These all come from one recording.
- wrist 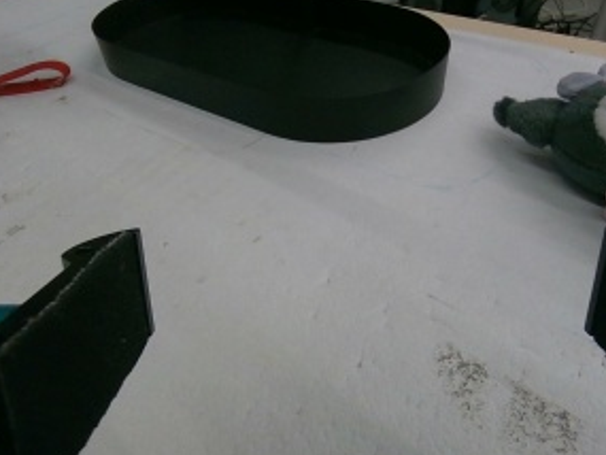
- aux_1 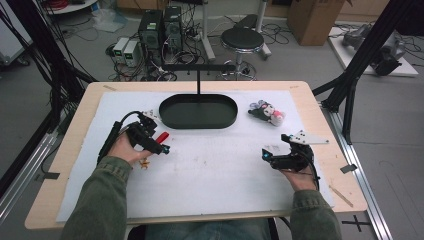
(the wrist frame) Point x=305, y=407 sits 16.0 cm from the camera.
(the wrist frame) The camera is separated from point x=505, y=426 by 14.9 cm.
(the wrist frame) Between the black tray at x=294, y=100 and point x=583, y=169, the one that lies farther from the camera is the black tray at x=294, y=100.
